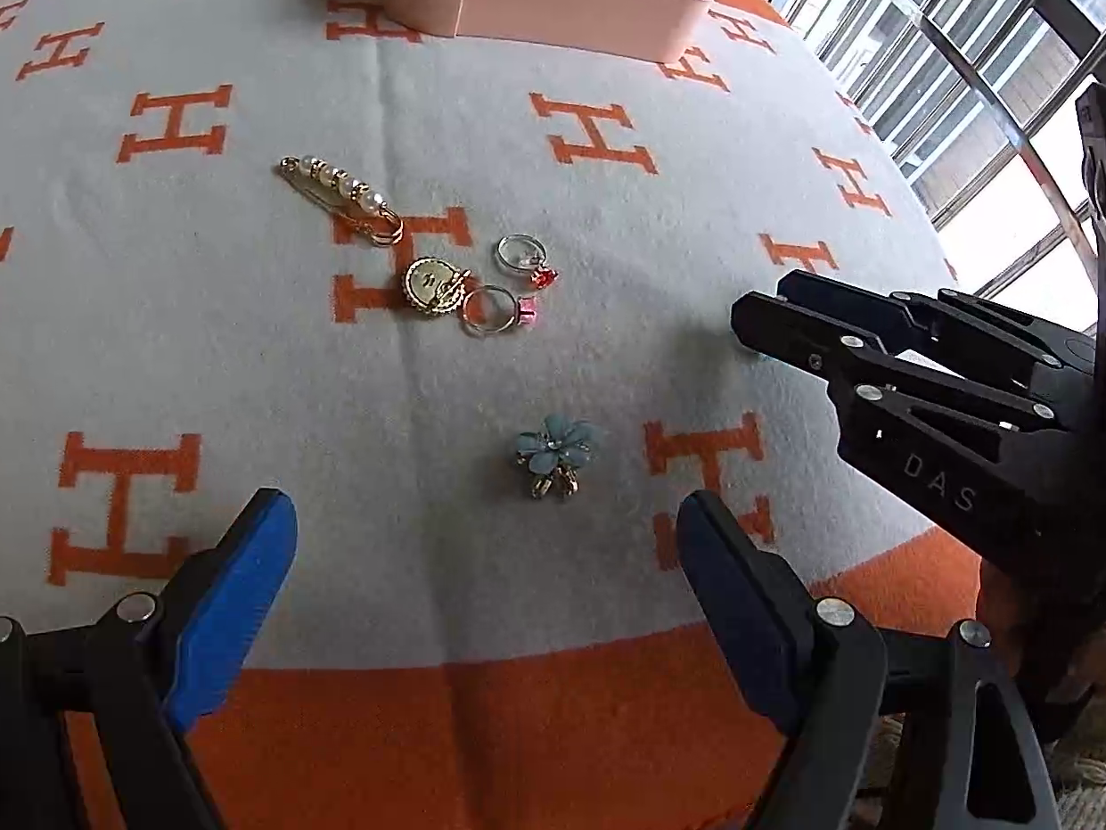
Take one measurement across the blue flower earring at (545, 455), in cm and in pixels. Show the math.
Actual span ≈ 2.0 cm
Opposite edges: (516, 448), (585, 465)
Span in pixels = √((585 − 516)² + (465 − 448)²) = 71 px
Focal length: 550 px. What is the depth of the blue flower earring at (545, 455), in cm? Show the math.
Depth = focal length × actual span ÷ span in pixels = 550 × 2.0 ÷ 71 = 15.5 cm
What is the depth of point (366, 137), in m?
0.190
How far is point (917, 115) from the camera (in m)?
1.209
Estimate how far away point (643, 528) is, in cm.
14.6
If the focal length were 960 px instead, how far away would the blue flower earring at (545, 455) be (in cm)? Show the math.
Depth = focal length × actual span ÷ span in pixels = 960 × 2.0 ÷ 71 = 27.0 cm
